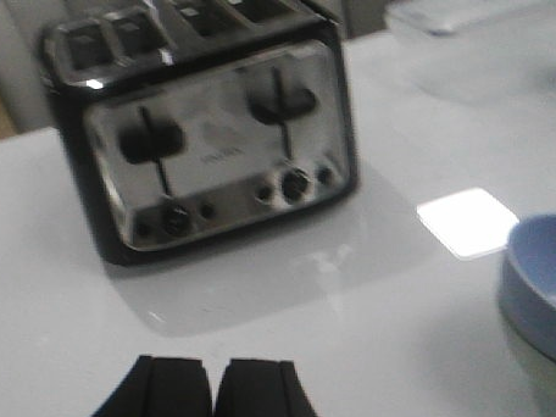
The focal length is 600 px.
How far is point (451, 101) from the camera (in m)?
0.732
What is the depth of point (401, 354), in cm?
43.2
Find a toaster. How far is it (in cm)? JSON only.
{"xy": [200, 110], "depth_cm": 48.9}
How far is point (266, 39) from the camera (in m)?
0.478
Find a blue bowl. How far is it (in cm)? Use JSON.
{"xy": [552, 279], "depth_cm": 40.5}
